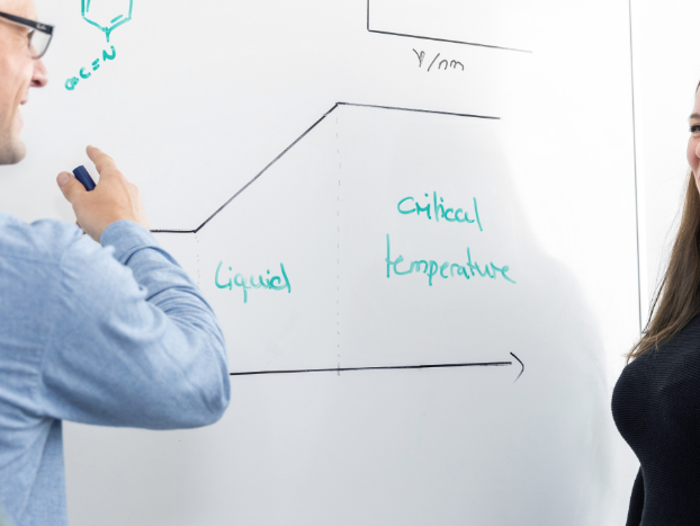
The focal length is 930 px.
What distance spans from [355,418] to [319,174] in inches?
14.4

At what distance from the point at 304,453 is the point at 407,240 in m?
0.35

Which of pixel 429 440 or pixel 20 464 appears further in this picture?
pixel 429 440

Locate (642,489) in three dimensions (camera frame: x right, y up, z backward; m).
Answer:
(0.45, -0.35, -1.45)

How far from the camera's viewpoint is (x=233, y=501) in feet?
4.31

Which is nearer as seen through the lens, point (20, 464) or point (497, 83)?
point (20, 464)

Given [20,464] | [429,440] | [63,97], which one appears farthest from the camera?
[429,440]

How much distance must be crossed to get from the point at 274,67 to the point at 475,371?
1.85ft

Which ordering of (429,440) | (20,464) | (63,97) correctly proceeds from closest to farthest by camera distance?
(20,464) → (63,97) → (429,440)

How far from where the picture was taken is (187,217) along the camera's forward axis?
1282mm

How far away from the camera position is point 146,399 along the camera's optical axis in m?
0.83

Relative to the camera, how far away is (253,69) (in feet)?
4.34

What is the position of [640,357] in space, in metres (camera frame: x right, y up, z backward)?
(0.44, -0.14, -1.42)

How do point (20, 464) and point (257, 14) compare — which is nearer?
point (20, 464)

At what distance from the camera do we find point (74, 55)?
1.22 meters

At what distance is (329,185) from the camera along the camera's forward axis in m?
1.37

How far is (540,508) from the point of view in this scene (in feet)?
5.03

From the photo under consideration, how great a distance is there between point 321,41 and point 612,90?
1.81ft

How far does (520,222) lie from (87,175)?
723 millimetres

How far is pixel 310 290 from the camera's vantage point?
135cm

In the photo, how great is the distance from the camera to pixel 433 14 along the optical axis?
1.44 metres

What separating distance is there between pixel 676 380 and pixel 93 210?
0.81m

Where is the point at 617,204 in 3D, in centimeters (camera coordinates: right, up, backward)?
(46, 10, -162)
